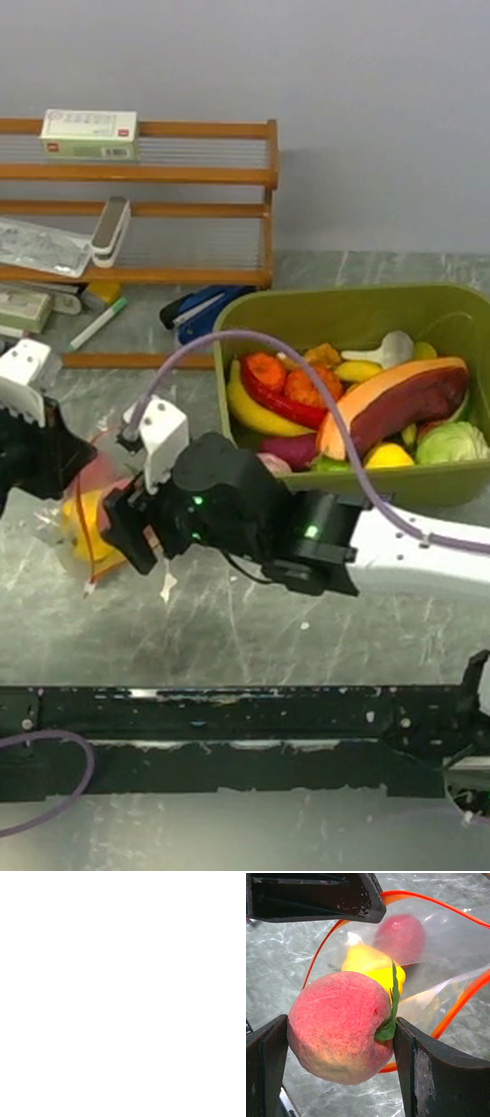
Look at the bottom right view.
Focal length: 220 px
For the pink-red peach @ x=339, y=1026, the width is 5.3 cm.
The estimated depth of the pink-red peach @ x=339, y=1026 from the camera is 11.5 cm.
